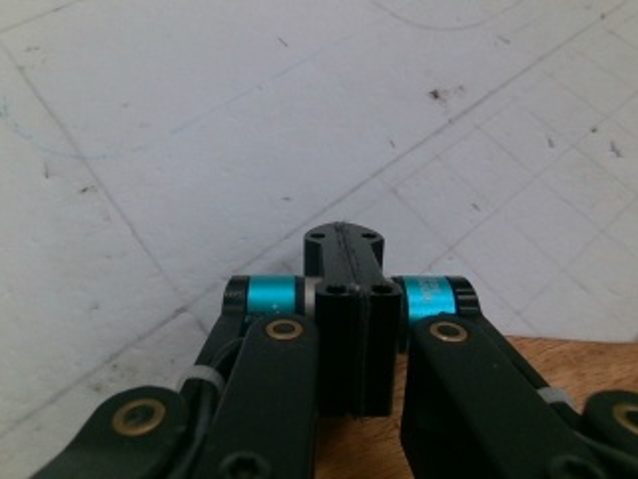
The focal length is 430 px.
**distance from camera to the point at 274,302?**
0.078 meters.

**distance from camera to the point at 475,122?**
0.144 meters.

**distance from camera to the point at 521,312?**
0.114 meters.

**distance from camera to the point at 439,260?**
0.120 meters.

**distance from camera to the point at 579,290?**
0.119 meters.

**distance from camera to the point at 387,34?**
0.160 meters.

